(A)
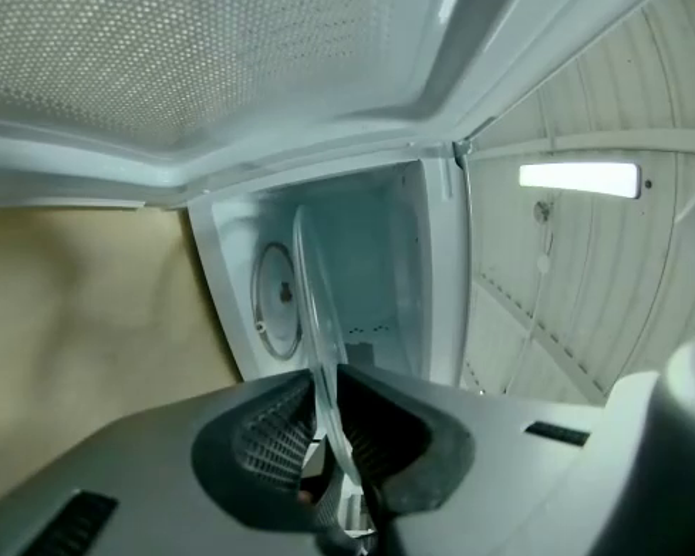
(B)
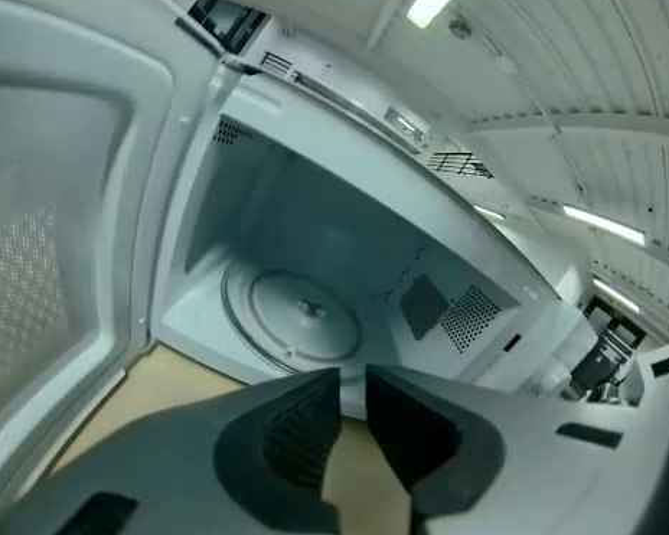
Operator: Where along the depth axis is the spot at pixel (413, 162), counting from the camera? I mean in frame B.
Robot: 0.112 metres
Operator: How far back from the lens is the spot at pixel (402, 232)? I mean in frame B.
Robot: 0.398 metres
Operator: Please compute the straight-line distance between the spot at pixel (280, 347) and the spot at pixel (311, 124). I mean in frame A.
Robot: 0.271 metres
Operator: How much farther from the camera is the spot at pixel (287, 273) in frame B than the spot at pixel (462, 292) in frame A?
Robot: 0.179 metres
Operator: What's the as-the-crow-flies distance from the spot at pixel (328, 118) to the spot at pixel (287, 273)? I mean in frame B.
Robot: 0.280 metres
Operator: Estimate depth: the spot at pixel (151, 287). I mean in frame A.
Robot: 0.137 metres
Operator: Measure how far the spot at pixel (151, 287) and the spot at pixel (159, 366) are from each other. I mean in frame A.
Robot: 0.067 metres
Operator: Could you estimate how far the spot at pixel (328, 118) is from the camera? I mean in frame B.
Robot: 0.103 metres
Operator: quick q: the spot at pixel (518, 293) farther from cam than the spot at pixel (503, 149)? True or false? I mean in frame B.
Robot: False
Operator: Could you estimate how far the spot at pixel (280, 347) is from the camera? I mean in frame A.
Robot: 0.285 metres
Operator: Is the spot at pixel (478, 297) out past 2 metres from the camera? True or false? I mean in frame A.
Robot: True
